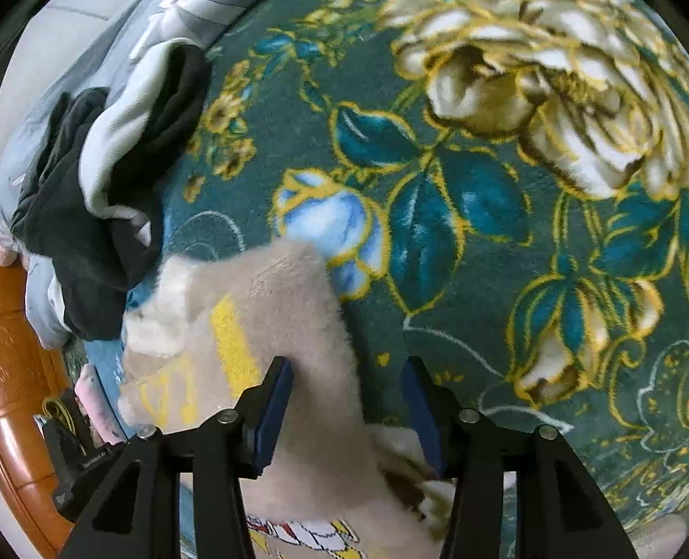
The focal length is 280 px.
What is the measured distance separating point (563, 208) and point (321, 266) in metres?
0.128

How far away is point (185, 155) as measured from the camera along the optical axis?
0.208 m

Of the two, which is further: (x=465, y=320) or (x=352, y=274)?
(x=352, y=274)

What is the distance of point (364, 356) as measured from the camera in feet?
0.490

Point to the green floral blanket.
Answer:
(506, 207)

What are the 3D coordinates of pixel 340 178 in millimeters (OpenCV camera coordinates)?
(-2, -56, 148)

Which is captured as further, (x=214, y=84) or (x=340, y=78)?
(x=214, y=84)

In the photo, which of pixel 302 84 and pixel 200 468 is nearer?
pixel 200 468

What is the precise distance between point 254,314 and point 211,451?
84 millimetres

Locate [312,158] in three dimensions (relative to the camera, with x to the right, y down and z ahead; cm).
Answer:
(-1.9, -7.2, 15.5)

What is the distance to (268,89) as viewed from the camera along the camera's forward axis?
16.5cm

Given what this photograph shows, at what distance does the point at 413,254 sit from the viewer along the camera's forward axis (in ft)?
0.443

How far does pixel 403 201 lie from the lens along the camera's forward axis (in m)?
0.135

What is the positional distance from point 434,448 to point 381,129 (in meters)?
0.148

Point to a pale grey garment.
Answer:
[133,116]

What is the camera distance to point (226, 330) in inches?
5.65

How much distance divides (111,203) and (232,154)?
0.450 ft

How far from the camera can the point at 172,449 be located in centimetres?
6.1

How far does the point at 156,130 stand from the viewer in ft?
0.584
